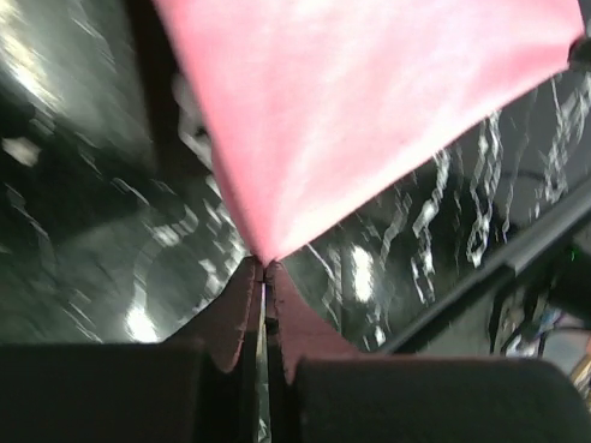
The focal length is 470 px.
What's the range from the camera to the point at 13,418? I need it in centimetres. about 3.0 centimetres
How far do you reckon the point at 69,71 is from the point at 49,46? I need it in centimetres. about 0.8 centimetres
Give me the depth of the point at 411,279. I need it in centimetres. about 29.9 centimetres
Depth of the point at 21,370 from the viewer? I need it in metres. about 0.032 metres
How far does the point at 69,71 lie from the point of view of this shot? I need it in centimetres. about 12.6 centimetres
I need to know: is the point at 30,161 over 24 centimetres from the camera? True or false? false
